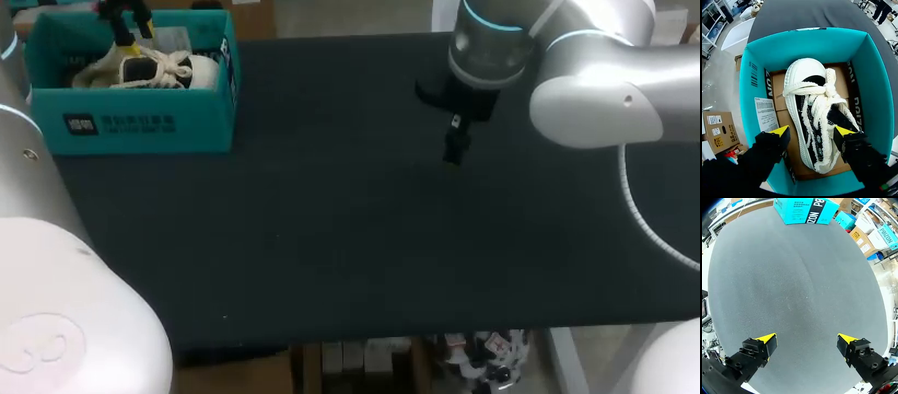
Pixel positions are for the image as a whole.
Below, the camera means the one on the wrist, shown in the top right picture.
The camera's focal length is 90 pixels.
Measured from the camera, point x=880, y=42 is 235 mm away.
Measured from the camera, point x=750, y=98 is 124 mm away.
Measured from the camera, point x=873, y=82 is 126 mm away.
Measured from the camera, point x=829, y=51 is 164 mm away.
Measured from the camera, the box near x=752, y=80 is 136 mm away.
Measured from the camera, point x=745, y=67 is 116 mm away.
